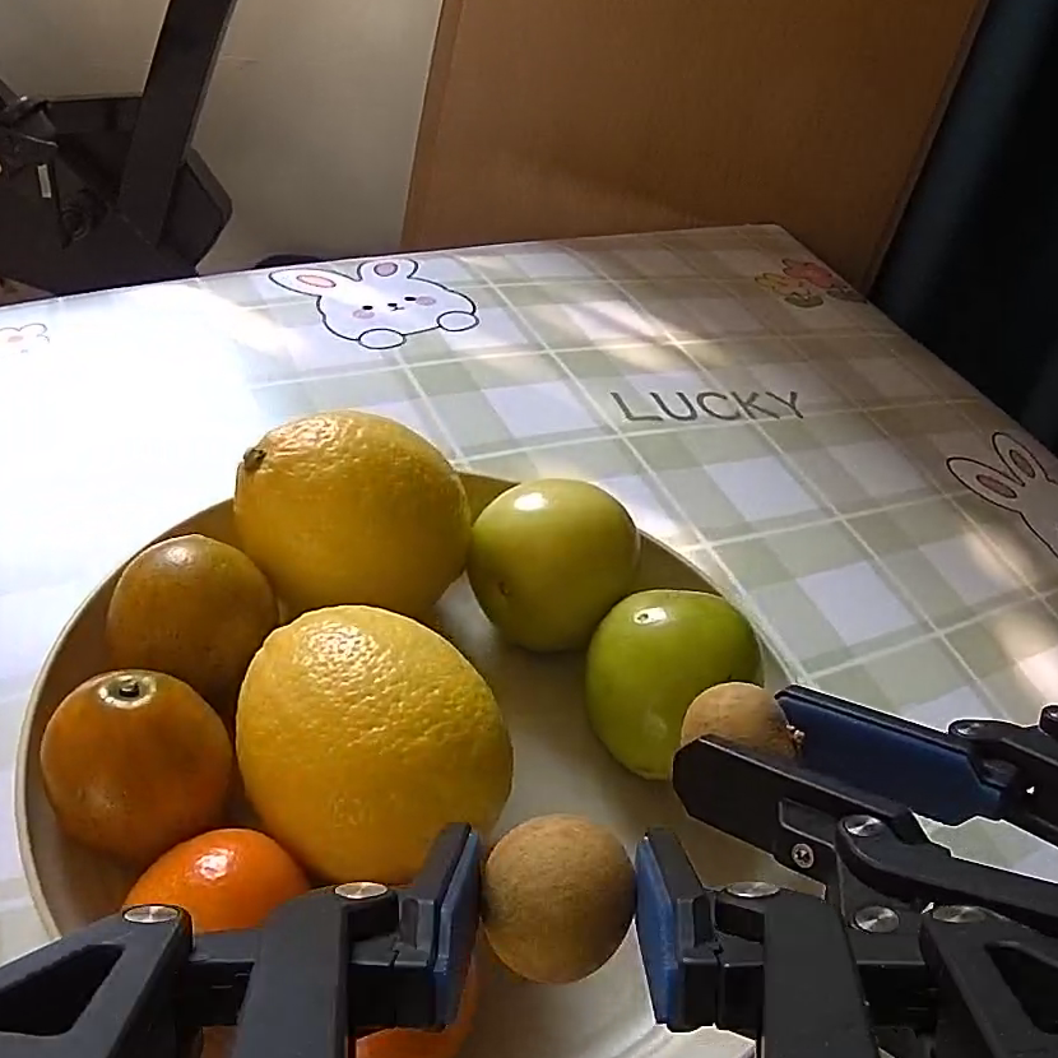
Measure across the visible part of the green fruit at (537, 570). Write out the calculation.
Physical size ~ 4.5 cm
Edge pixels: (495, 624), (603, 489)
Apparent size = sqrt((603 - 495)**2 + (624 - 489)**2) = 173 px
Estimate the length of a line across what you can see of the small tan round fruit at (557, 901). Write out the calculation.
Physical size ~ 2.6 cm
Edge pixels: (557, 815), (557, 983)
Apparent size = 983 - 815 = 168 px
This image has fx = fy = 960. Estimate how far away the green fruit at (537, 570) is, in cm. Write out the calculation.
Distance = focal length * physical size / apparent size = 960 * 4.5 / 173 = 25.0 cm
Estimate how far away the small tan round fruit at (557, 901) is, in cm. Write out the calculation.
Distance = focal length * physical size / apparent size = 960 * 2.6 / 168 = 14.9 cm
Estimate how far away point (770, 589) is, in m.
0.309
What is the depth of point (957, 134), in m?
0.491
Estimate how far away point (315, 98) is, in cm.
106.9
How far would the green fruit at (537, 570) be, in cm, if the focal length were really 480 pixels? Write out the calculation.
Distance = focal length * physical size / apparent size = 480 * 4.5 / 173 = 12.5 cm
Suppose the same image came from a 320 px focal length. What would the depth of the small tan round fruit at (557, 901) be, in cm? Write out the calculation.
Distance = focal length * physical size / apparent size = 320 * 2.6 / 168 = 5.0 cm
